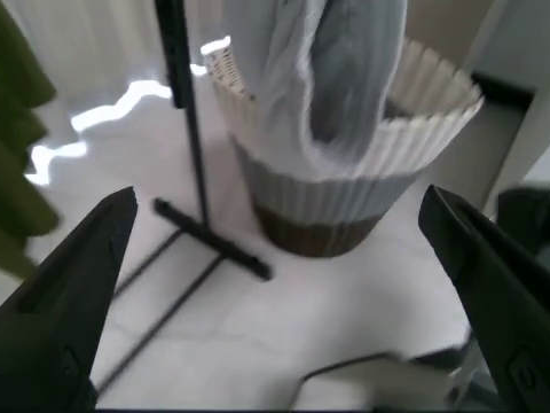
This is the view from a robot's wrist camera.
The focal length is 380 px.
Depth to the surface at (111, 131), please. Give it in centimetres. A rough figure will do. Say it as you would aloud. one hundred twenty-five centimetres
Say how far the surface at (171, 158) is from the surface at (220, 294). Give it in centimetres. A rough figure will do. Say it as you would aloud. fifty centimetres
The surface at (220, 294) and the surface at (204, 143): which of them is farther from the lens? the surface at (204, 143)
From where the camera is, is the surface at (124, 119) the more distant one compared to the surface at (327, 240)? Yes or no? yes
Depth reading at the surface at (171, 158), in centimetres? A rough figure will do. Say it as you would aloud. one hundred eighteen centimetres
